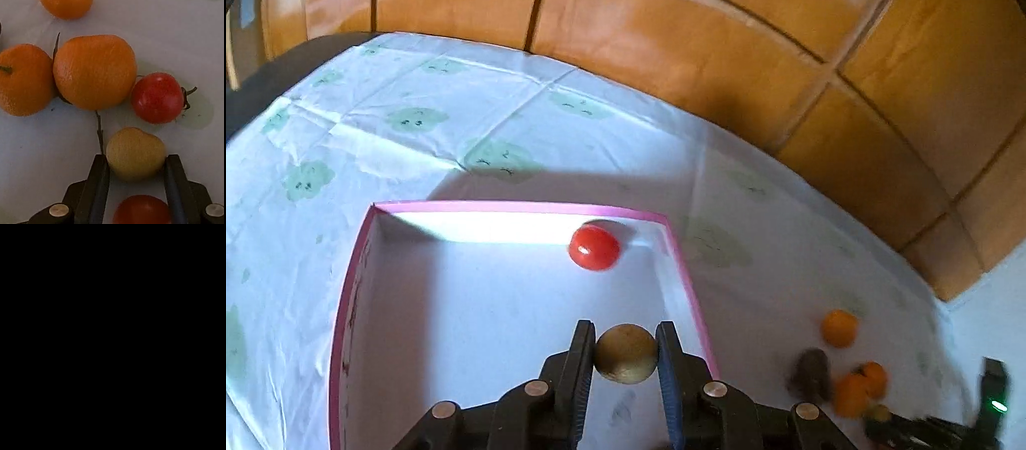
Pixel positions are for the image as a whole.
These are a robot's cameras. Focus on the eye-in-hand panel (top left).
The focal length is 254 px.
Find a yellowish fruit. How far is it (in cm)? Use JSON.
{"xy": [136, 153], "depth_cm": 10.5}
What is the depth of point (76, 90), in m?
0.114
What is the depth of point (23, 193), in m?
0.120
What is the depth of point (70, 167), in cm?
12.5
